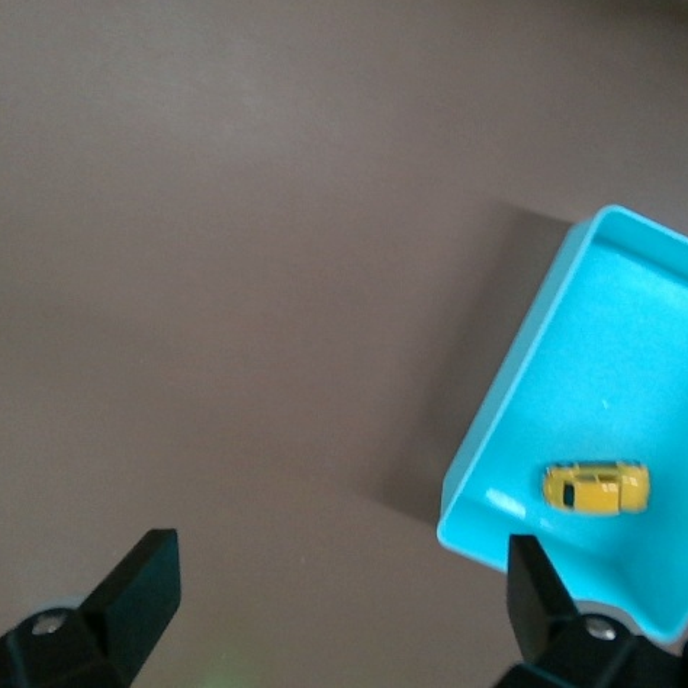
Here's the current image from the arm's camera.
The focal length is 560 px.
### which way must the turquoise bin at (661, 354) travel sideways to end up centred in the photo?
left

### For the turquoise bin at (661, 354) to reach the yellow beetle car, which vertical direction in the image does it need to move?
down

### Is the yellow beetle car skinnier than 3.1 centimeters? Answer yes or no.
no

